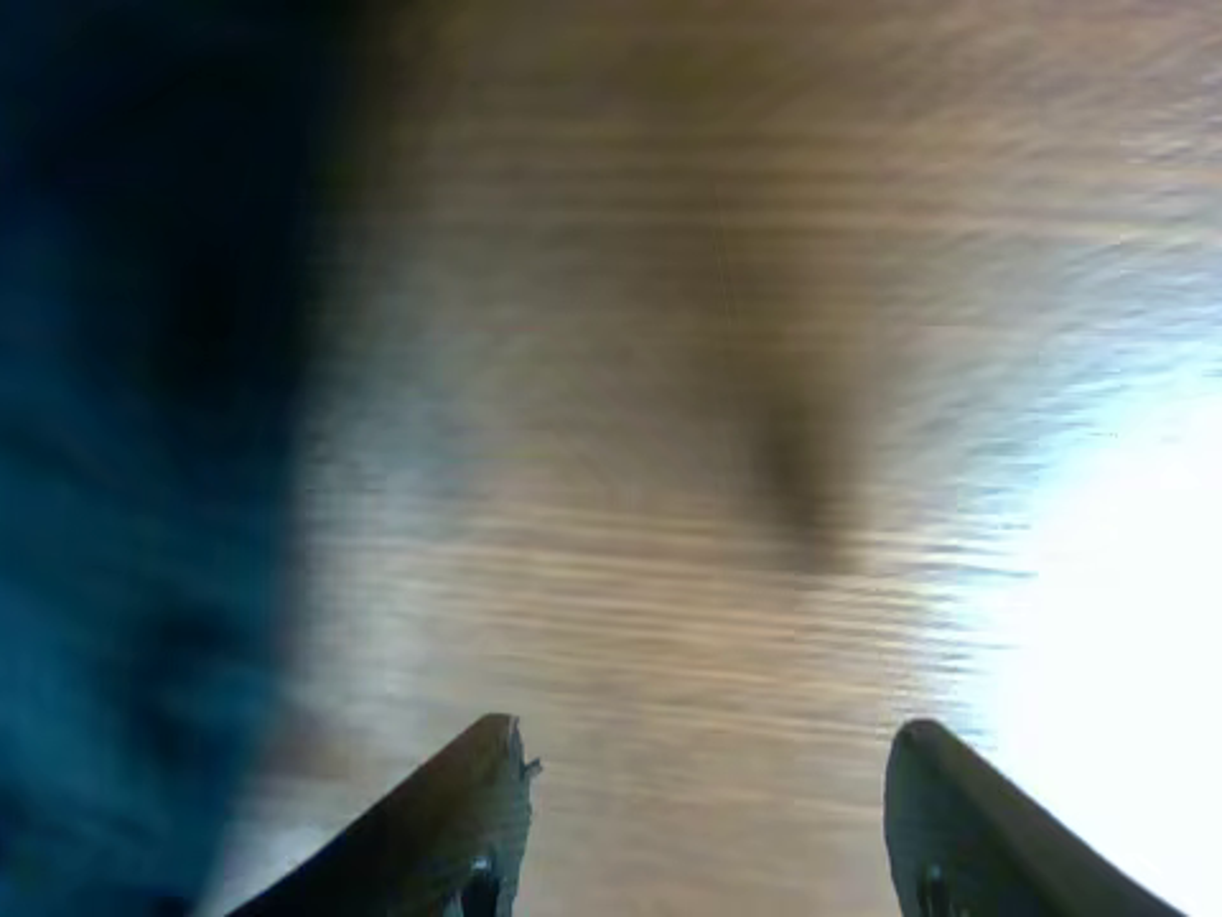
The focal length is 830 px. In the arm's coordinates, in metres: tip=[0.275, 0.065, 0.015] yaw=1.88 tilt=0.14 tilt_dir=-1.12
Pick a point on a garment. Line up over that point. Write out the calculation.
Garment: at (110, 123)
Where the gripper would land: (729, 621)
Offset right in the image ~ -0.076 m
Offset up in the image ~ 0.066 m
Image right, in the arm's axes = (cos(yaw), sin(yaw)) = (cos(1.88), sin(1.88)) = (-0.304, 0.953)
Image up, in the arm's axes = (-sin(yaw), cos(yaw)) = (-0.953, -0.304)
Move = offset right * image right + offset up * image up = -0.076 * (-0.304, 0.953) + 0.066 * (-0.953, -0.304) = (-0.040, -0.092) m
Goal = tip + move = (0.275, 0.065) + (-0.040, -0.092) = (0.235, -0.027) m
Distance to move = sqrt((-0.040)**2 + (-0.092)**2) = 0.100 m
Lined up to begin with (within 0.02 m)? 0.100 >= 0.02, so no
